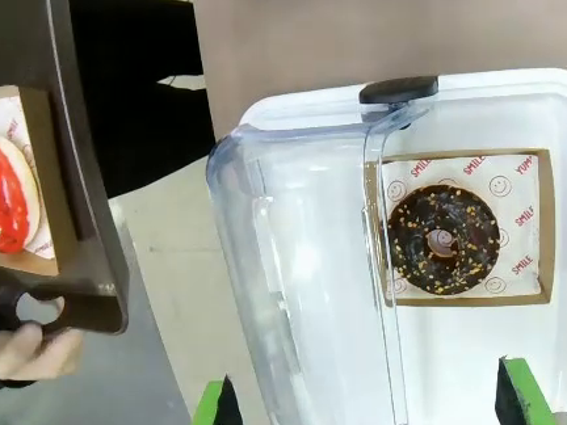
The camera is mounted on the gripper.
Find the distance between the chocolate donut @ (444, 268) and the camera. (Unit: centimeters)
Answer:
37.9 centimetres.
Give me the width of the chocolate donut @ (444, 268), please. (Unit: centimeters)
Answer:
Something like 8.9 centimetres.
